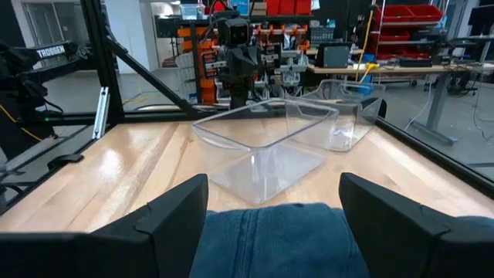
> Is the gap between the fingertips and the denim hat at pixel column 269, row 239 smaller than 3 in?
No
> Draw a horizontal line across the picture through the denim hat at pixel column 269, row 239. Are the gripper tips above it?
Yes
